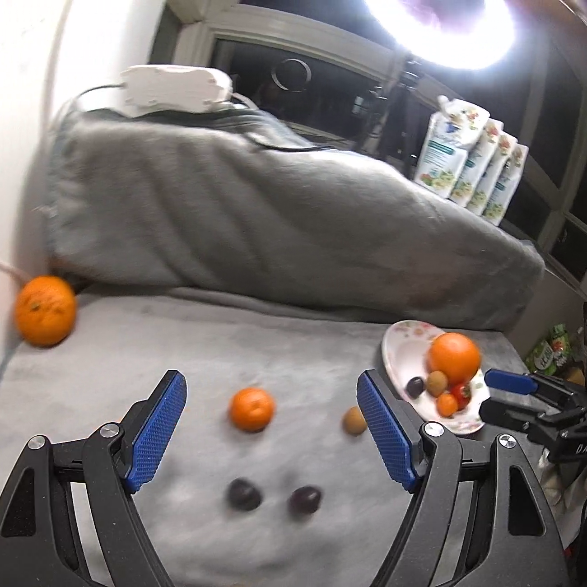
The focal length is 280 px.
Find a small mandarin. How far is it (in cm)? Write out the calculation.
Position in the image: (253, 409)
Edges: (228, 404), (273, 415)
Size in the image = sqrt((273 - 228)**2 + (415 - 404)**2) = 46 px
True size ~ 3.8 cm
Depth = focal length * true size / size in the image = 280 * 3.8 / 46 = 23.1 cm
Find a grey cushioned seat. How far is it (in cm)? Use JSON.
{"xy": [196, 533], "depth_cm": 13.8}
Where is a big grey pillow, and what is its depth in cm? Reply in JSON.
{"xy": [277, 217], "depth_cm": 27.0}
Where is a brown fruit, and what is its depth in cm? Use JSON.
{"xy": [354, 420], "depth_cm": 23.0}
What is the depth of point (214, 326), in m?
0.305
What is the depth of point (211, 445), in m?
0.200
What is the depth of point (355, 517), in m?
0.168
